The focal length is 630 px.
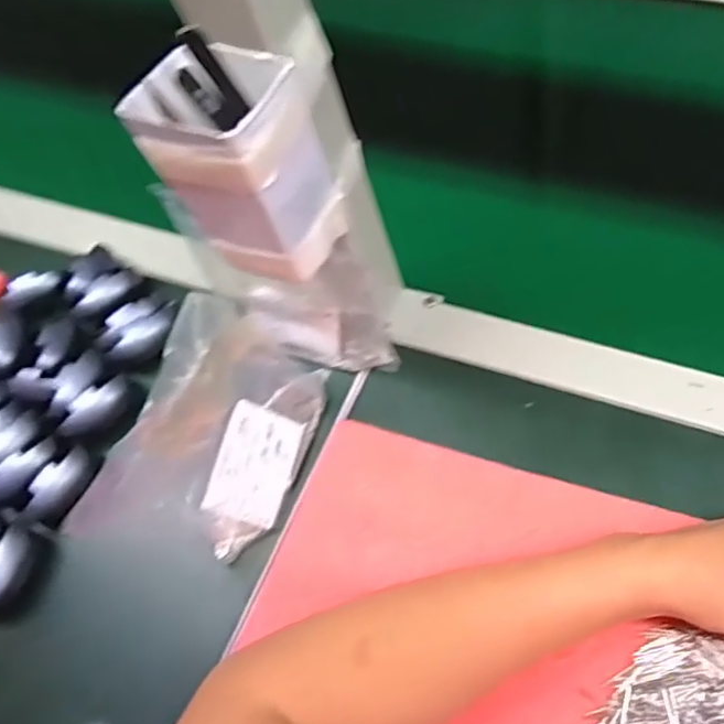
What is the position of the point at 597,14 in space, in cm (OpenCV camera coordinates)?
(24.9, -36.2, 63.4)

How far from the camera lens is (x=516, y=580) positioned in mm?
315

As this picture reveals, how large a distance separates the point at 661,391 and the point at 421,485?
174 millimetres

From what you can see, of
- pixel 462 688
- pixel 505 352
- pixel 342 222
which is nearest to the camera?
pixel 462 688

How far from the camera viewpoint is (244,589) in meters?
0.41

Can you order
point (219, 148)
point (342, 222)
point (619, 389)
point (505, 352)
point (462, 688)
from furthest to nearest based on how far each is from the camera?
point (505, 352), point (619, 389), point (342, 222), point (462, 688), point (219, 148)

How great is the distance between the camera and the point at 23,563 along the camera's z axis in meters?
0.45

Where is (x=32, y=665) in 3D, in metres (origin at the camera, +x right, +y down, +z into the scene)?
(-0.203, 0.195, 0.440)

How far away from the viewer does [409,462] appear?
0.41m

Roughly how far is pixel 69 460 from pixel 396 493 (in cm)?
22.8

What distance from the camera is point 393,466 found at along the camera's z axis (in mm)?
409

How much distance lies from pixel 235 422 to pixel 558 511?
0.682 feet

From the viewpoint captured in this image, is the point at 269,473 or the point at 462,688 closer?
the point at 462,688

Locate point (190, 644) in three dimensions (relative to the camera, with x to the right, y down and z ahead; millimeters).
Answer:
(-102, 176, 411)

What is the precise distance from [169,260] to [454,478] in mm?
316

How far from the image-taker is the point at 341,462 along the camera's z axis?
0.42 m

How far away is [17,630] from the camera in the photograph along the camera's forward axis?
0.45m

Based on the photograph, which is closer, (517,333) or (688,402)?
(688,402)

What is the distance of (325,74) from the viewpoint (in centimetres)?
32.0

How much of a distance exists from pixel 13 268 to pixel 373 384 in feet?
1.09

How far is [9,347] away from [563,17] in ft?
1.99

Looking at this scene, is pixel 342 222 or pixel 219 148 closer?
pixel 219 148

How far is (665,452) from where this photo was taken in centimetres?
37.8
